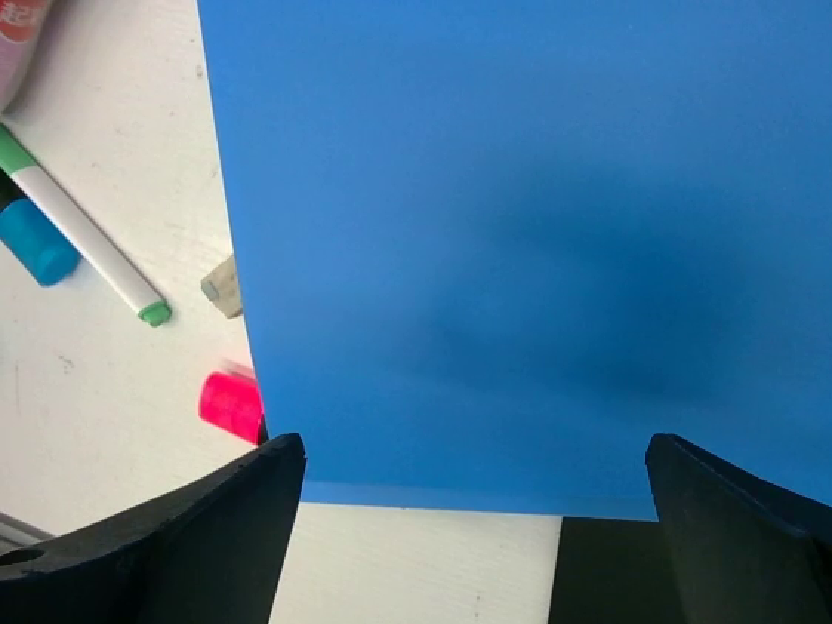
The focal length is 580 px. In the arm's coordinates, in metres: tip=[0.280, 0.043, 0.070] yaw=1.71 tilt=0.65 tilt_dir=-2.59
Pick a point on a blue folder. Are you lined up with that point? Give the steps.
Blue folder: pixel (544, 233)
Spot straight below the gripper: (529, 378)
Error right in the picture: about 0.005 m
Error up in the picture: about 0.052 m
Picture right, in the arm's axes = (cos(yaw), sin(yaw)) = (cos(1.71), sin(1.71)) = (-0.139, 0.990)
Picture up, in the arm's axes = (-sin(yaw), cos(yaw)) = (-0.990, -0.139)
Move = error right * picture right + error up * picture up = 0.005 * (-0.139, 0.990) + 0.052 * (-0.990, -0.139) = (-0.052, -0.002) m
Target = tip + move = (0.280, 0.043) + (-0.052, -0.002) = (0.228, 0.041) m
Distance to move = sqrt((-0.052)^2 + (-0.002)^2) = 0.052 m
Lined up (within 0.02 m)? 0.052 >= 0.02, so no
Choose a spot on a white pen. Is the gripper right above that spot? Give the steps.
White pen: pixel (18, 163)
Spot straight below the gripper: (529, 378)
Error right in the picture: about -0.244 m
Error up in the picture: about 0.083 m
Picture right, in the arm's axes = (cos(yaw), sin(yaw)) = (cos(1.71), sin(1.71)) = (-0.139, 0.990)
Picture up, in the arm's axes = (-sin(yaw), cos(yaw)) = (-0.990, -0.139)
Move = error right * picture right + error up * picture up = -0.244 * (-0.139, 0.990) + 0.083 * (-0.990, -0.139) = (-0.048, -0.253) m
Target = tip + move = (0.280, 0.043) + (-0.048, -0.253) = (0.232, -0.210) m
Distance to move = sqrt((-0.048)^2 + (-0.253)^2) = 0.258 m
Lined up (within 0.02 m)? 0.258 >= 0.02, so no
